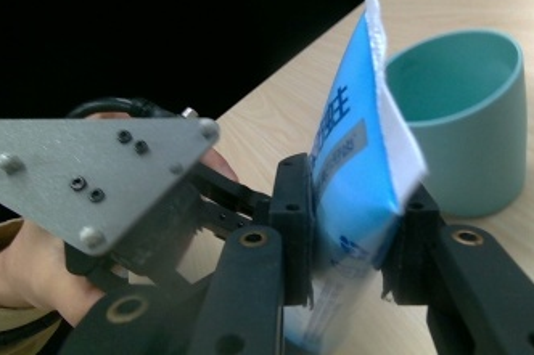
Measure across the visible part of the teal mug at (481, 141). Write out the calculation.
Actual size ≈ 12.0 cm
Edges: (442, 33), (504, 206)
Apparent size = √((504 - 442)² + (206 - 33)²) = 184 px
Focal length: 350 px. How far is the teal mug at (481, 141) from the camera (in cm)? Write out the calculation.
Depth = focal length · actual size / apparent size = 350 · 12.0 / 184 = 22.8 cm
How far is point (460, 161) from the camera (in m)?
0.195
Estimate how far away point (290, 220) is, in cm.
7.7
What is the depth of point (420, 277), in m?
0.080
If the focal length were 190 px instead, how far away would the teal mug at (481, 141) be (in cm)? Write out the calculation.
Depth = focal length · actual size / apparent size = 190 · 12.0 / 184 = 12.4 cm
